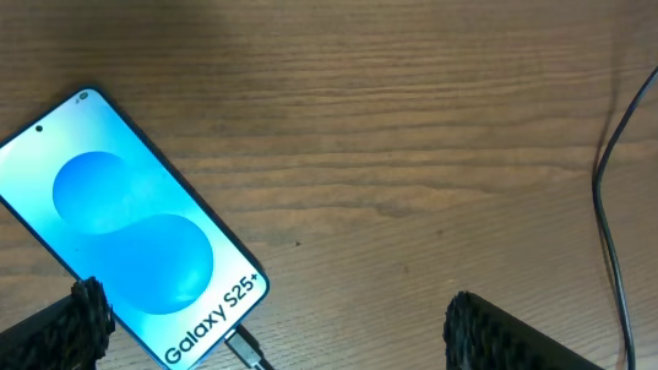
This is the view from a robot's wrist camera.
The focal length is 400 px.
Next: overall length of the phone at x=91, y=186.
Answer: I'd say 15.9 centimeters.
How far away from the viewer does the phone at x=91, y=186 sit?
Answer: It's about 21.6 centimeters away.
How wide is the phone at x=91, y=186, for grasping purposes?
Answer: Best guess: 7.7 centimeters.
